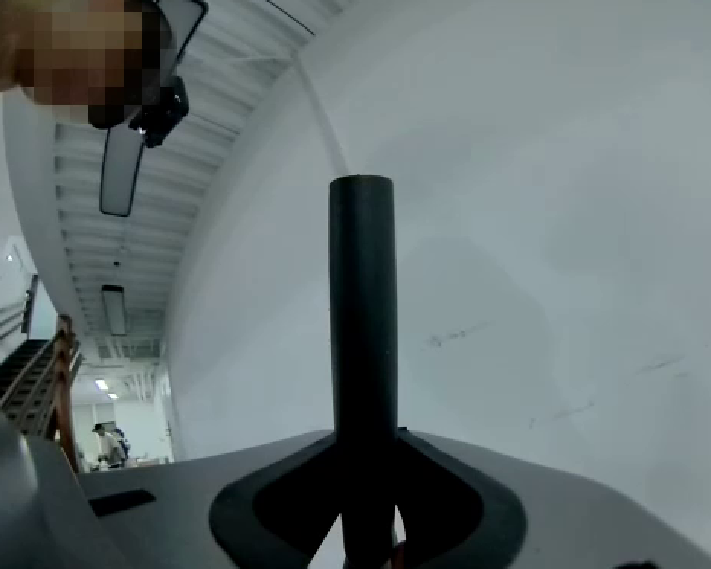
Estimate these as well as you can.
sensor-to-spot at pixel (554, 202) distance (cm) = 24.1
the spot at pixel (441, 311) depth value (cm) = 33.0
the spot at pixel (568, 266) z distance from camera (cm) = 22.3
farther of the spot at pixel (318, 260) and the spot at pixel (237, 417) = spot at pixel (237, 417)
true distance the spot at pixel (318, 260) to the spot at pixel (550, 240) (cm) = 45.0
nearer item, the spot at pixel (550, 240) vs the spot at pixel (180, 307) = spot at pixel (550, 240)
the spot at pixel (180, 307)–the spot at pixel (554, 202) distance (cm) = 229.2
